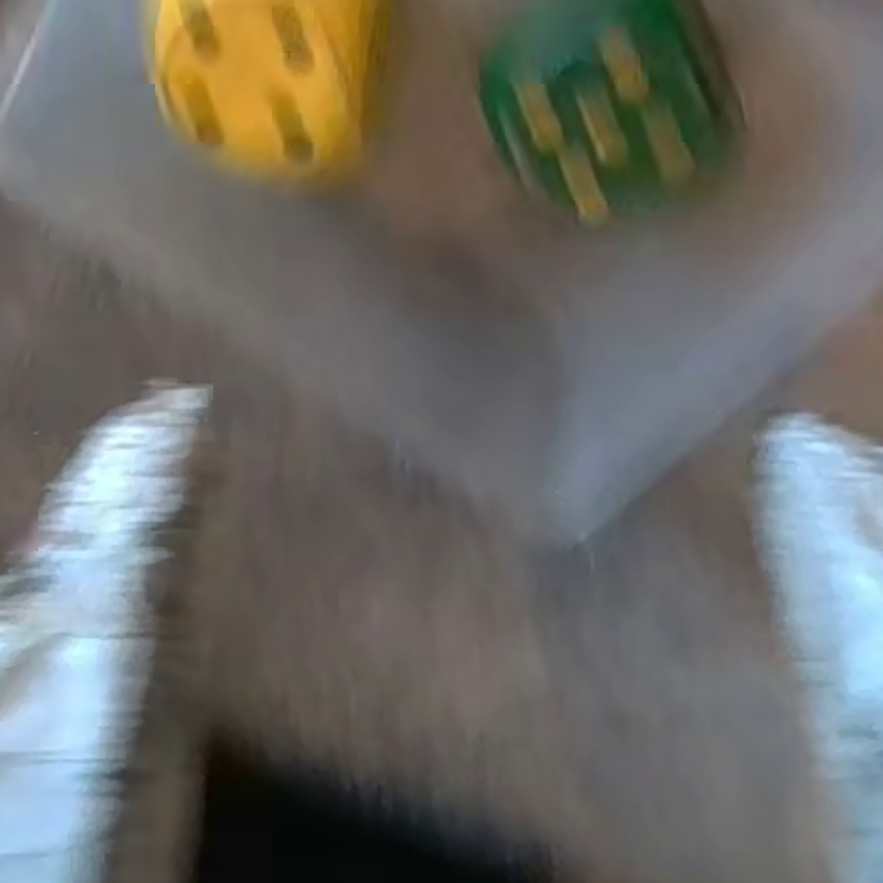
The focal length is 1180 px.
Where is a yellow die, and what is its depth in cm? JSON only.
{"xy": [269, 35], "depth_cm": 28.1}
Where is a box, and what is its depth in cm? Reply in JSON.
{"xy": [407, 290], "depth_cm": 37.6}
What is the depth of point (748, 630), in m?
0.441
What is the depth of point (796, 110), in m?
0.315
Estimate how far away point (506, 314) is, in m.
0.375
